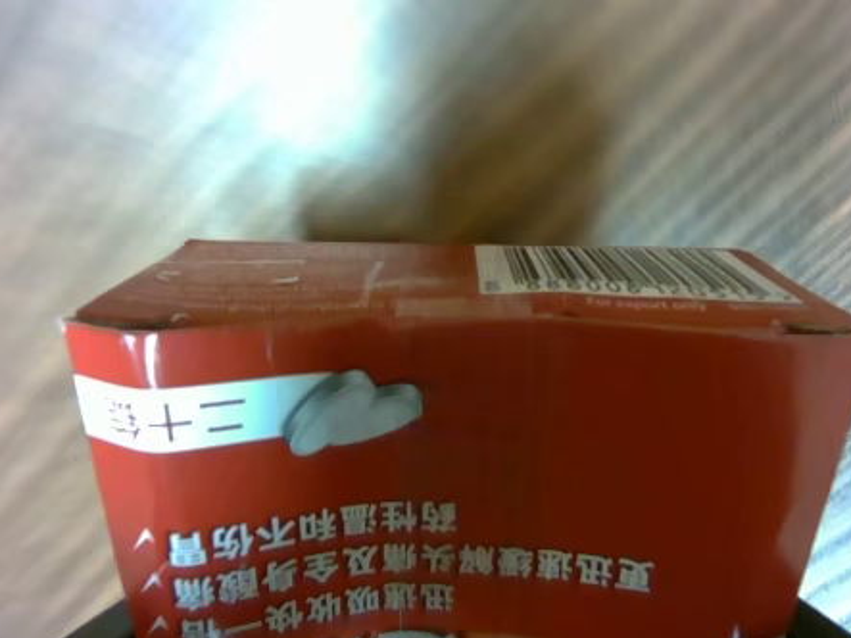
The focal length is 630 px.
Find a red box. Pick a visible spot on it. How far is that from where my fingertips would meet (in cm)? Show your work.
Where the fingertips would meet: pixel (454, 572), depth: about 9.5 cm
Red box: pixel (467, 458), depth: about 5.5 cm
Forward = object depth - fingertip depth = 5.5 - 9.5 = -4.0 cm
Right of the fingertips: about 0.1 cm
Down from the fingertips: about -2.5 cm
Straight-line distance = sqrt(forward^2 + right^2 + down^2) = sqrt((-4.0)^2 + 0.1^2 + (-2.5)^2) = 4.7 cm
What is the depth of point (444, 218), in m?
0.10
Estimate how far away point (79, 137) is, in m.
0.10
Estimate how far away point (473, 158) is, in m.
0.10
